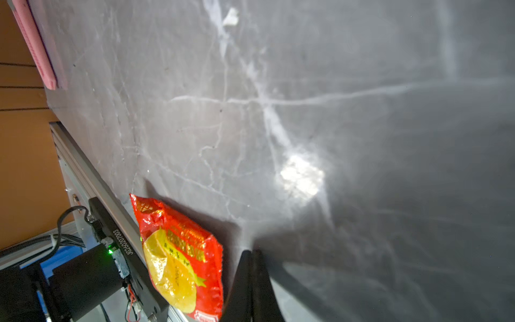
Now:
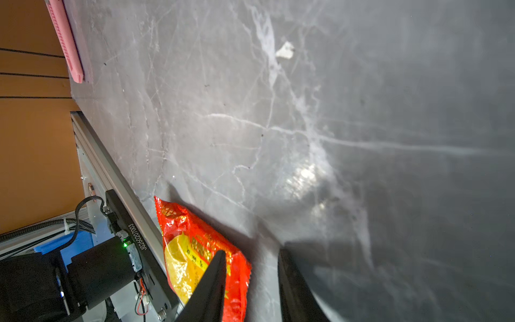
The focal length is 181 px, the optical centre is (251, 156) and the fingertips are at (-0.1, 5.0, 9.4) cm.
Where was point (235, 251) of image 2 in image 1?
[207, 235]
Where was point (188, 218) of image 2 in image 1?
[164, 210]
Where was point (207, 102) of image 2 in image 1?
[169, 86]
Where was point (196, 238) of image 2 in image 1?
[171, 229]
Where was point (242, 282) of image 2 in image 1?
[218, 268]
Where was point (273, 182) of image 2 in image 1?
[236, 157]
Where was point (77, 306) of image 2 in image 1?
[60, 319]
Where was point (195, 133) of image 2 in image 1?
[162, 121]
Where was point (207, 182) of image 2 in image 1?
[178, 171]
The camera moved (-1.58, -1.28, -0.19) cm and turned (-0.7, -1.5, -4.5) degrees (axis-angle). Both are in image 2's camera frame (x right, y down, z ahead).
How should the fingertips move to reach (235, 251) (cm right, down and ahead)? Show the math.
Same point in image 1: (207, 235)
Lens distortion: small
With the camera's turn undone = (207, 235) rotated by (0.7, 1.5, 4.5) degrees = (206, 228)
Parallax in x = 206 - 235 = -29 px
Pixels from centre = 206 - 251 = -45 px
Depth = (focal length × move right - pixels from centre × move ahead) / parallax = (181 × (-1.58) - (-45) × (-0.19)) / (-29) = (-285.98 - 8.55) / (-29) = -294.53 / (-29) = 10.2 cm
Right of the camera ≈ -0.9 cm
Down from the camera ≈ 5.0 cm
Offset = (right, down, depth) - fingertips = (-0.9, 5.0, 10.2) - (-0.1, 5.0, 9.4) = (-0.8, 0.0, 0.8) cm
Between the fingers? maybe
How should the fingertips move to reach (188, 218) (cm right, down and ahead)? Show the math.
Same point in image 1: (164, 210)
Lens distortion: small
With the camera's turn undone = (164, 210) rotated by (0.7, 1.5, 4.5) degrees = (166, 200)
Parallax in x = 166 - 188 = -22 px
Pixels from centre = 166 - 251 = -85 px
Depth = (focal length × move right - pixels from centre × move ahead) / parallax = (181 × (-1.58) - (-85) × (-0.19)) / (-22) = (-285.98 - 16.15) / (-22) = -302.13 / (-22) = 13.7 cm
Right of the camera ≈ -4.7 cm
Down from the camera ≈ 4.4 cm
Offset = (right, down, depth) - fingertips = (-4.7, 4.4, 13.7) - (-0.1, 5.0, 9.4) = (-4.6, -0.6, 4.3) cm
Between the fingers? no
